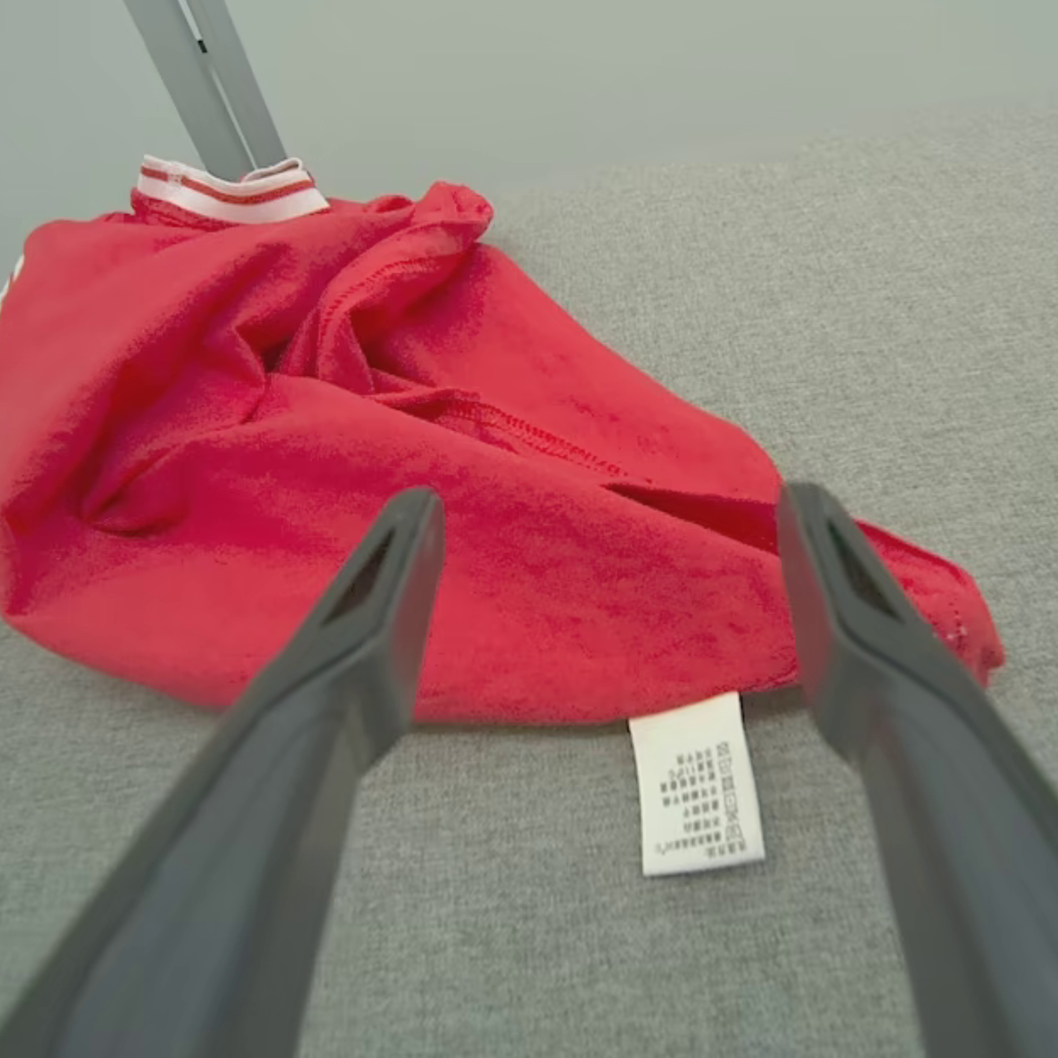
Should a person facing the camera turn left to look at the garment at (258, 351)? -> no
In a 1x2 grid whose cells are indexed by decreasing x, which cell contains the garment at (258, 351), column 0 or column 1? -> column 1
